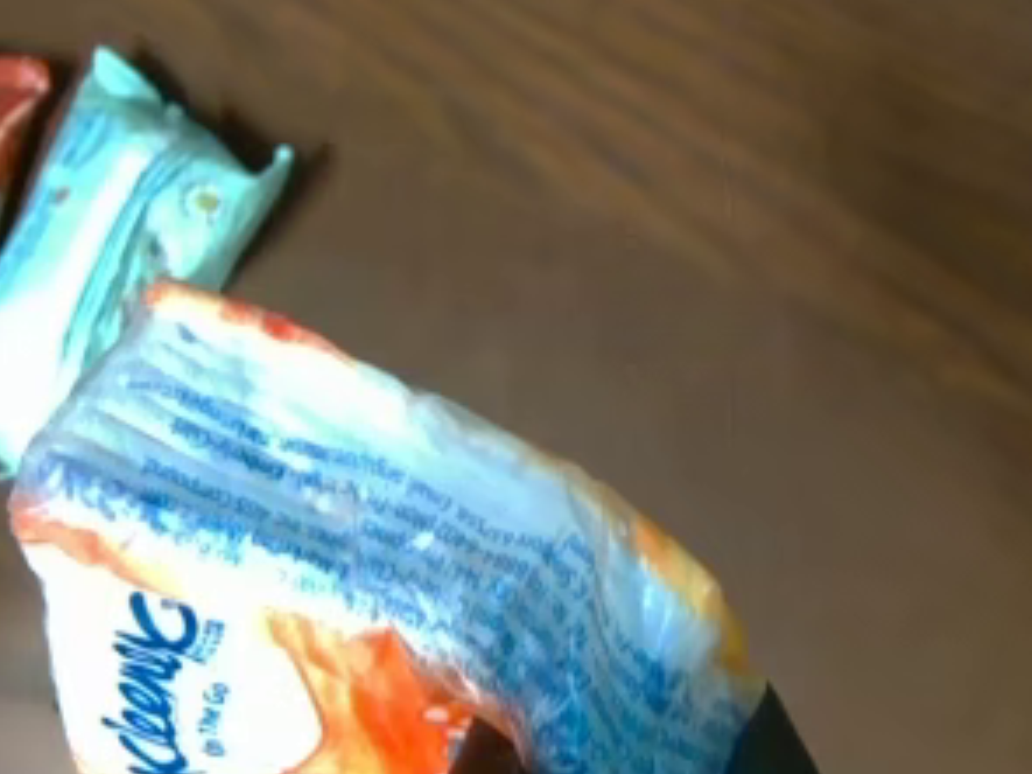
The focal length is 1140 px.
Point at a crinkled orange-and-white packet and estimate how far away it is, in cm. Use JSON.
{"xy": [341, 576], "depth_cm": 7.9}
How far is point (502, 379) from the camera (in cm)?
34.1
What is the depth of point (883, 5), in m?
0.351
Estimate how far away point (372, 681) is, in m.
0.082
